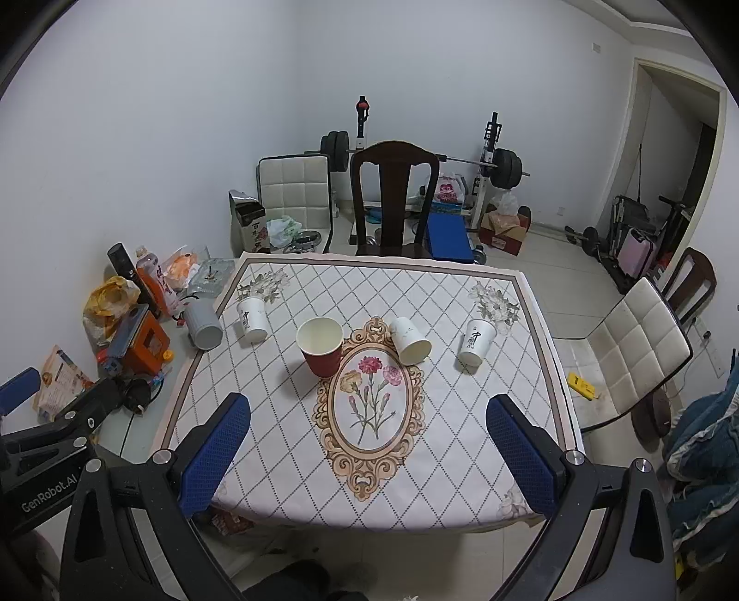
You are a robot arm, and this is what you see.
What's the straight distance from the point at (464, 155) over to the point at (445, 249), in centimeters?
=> 101.5 cm
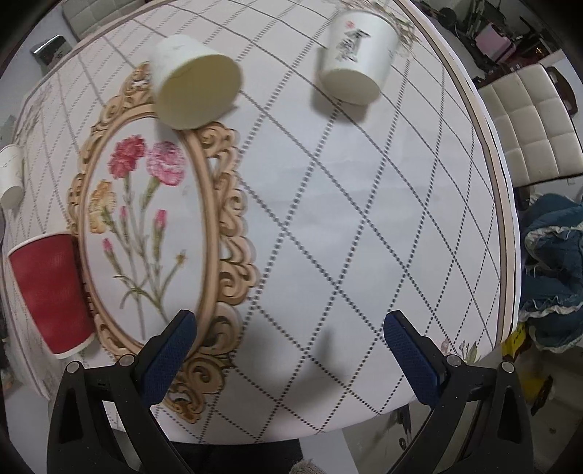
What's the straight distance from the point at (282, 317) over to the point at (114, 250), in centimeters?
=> 16.4 cm
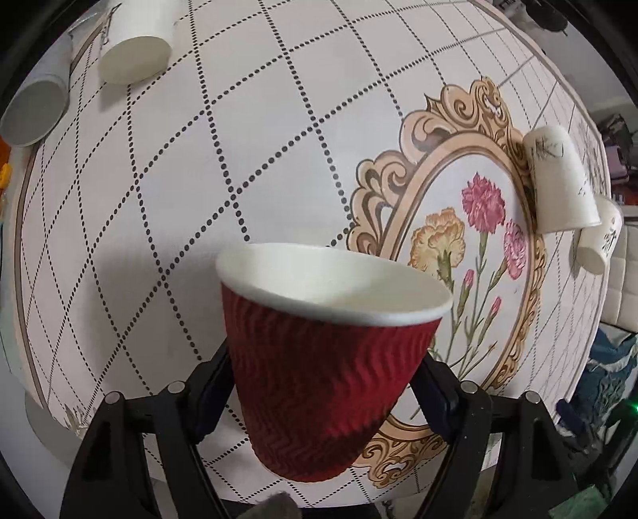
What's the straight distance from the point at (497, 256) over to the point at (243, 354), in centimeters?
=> 18.1 cm
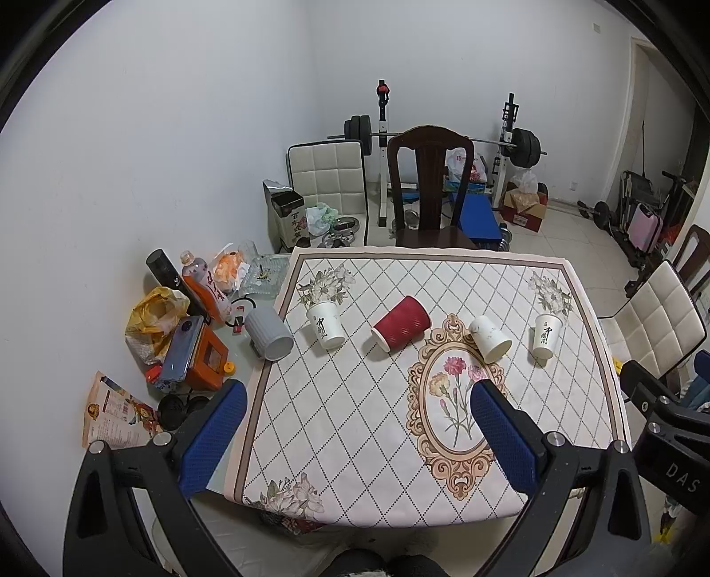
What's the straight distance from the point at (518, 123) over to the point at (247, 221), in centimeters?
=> 225.3 cm
